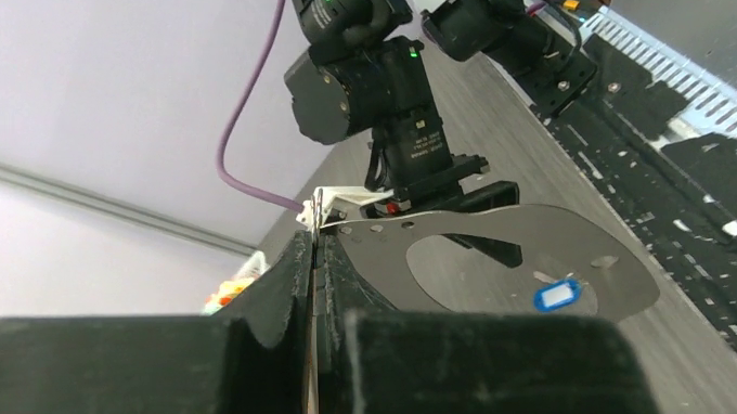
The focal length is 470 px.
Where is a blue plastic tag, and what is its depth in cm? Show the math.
Location: (555, 296)
Edges: (534, 303), (580, 287)
Size in pixels = √((580 - 534)² + (303 - 287)²) = 49 px
Actual size ≈ 4.6 cm
Depth = focal length × actual size / size in pixels = 470 × 4.6 / 49 = 44.1 cm
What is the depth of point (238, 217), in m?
1.106
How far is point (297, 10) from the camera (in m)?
0.405
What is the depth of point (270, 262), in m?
1.047
